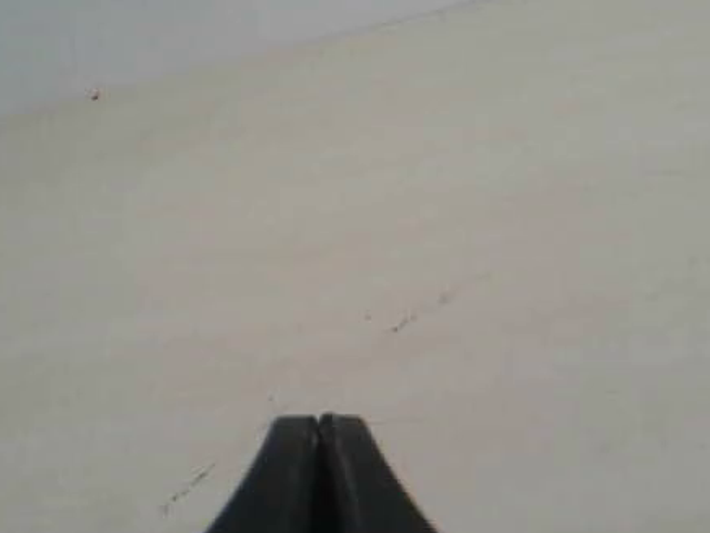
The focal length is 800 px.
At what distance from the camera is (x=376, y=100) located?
1.806 feet

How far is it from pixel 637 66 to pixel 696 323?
227mm

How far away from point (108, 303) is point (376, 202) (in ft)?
0.527

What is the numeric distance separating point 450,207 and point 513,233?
1.69 inches

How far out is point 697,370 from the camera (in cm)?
32.1

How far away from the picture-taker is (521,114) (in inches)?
19.44

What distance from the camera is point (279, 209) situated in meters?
0.473

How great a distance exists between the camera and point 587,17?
574mm

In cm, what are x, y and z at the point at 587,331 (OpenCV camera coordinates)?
(9.9, 2.8, 34.8)

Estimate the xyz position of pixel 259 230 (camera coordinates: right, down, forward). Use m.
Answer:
(-0.055, -0.021, 0.461)

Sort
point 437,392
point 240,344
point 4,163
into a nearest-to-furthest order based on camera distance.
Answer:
point 437,392 < point 240,344 < point 4,163

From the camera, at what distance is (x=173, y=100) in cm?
62.5

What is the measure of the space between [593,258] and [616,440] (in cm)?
10.5

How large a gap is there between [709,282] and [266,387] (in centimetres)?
19.9

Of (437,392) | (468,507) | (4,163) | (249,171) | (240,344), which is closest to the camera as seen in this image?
(468,507)

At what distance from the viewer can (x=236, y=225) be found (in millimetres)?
469

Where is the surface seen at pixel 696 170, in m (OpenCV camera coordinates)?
(0.172, -0.049, 0.417)

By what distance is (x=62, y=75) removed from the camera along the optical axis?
0.646 meters

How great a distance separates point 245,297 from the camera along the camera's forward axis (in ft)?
1.370

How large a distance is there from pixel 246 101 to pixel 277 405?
0.306 m

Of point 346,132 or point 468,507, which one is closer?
point 468,507

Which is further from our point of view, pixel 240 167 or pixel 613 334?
pixel 240 167

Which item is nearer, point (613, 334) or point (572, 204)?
point (613, 334)
